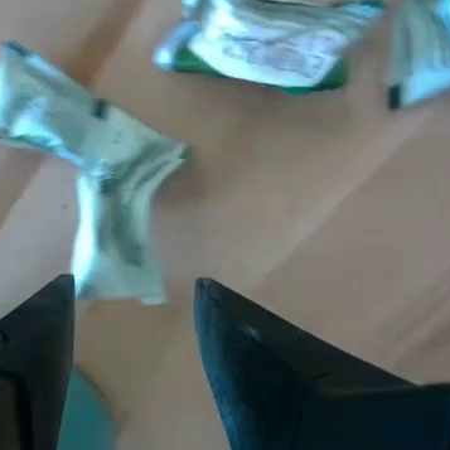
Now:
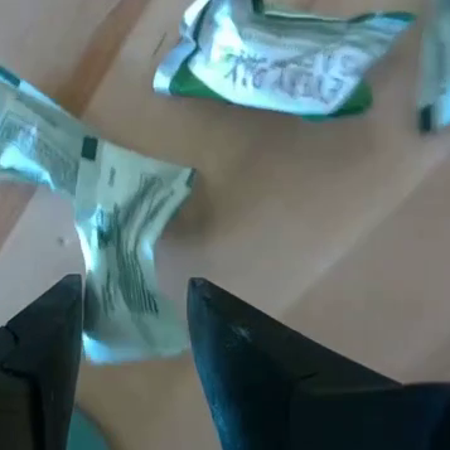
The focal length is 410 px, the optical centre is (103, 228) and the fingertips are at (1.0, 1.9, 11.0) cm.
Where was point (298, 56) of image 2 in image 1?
[285, 36]
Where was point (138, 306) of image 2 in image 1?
[128, 255]
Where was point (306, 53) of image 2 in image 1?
[292, 34]
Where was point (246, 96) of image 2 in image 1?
[239, 70]
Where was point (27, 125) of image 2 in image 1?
[37, 96]
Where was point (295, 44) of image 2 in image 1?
[283, 26]
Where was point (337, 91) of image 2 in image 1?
[318, 67]
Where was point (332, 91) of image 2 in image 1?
[314, 67]
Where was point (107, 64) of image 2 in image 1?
[114, 41]
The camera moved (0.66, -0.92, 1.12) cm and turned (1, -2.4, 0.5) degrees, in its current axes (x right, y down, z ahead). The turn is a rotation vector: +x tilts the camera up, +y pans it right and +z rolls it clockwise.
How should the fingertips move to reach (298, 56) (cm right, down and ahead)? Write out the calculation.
Match in image 1: (285, 36)
Lens distortion: small
Corrected for the turn = (285, 36) rotated by (-1, 2.4, -0.5) degrees = (303, 39)
Parallax in y = 39 − 56 = -17 px
Pixels from centre = 39 − 228 = -189 px
Depth = (focal length × move down − pixels from centre × move ahead) ÷ parallax = (410 × (-0.92) − (-189) × 1.12) ÷ (-17) = (-377.2 − (-211.68)) ÷ (-17) = -165.52 ÷ (-17) = 9.7 cm
Right of the camera = (x − centre x) × depth ÷ focal length = (298 − 103) × 9.7 ÷ 410 = 4.6 cm
Down from the camera = (y − centre y) × depth ÷ focal length = (56 − 228) × 9.7 ÷ 410 = -4.1 cm
Offset = (right, down, depth) − fingertips = (4.6, -4.1, 9.7) − (1.0, 1.9, 11.0) = (3.6, -6.0, -1.3) cm
Between the fingers? no
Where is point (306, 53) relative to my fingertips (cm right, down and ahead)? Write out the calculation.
Match in image 1: (292, 34)
Lens distortion: small, but there's too little parallax to triangulate reliably
Depth ≈ 9.4 cm
Right of the camera = (x − centre x) × depth ÷ focal length = (306 − 103) × 9.4 ÷ 410 = 4.7 cm
Down from the camera = (y − centre y) × depth ÷ focal length = (53 − 228) × 9.4 ÷ 410 = -4.0 cm
Offset = (right, down, depth) − fingertips = (4.7, -4.0, 9.4) − (1.0, 1.9, 11.0) = (3.7, -5.9, -1.6) cm
Between the fingers? no
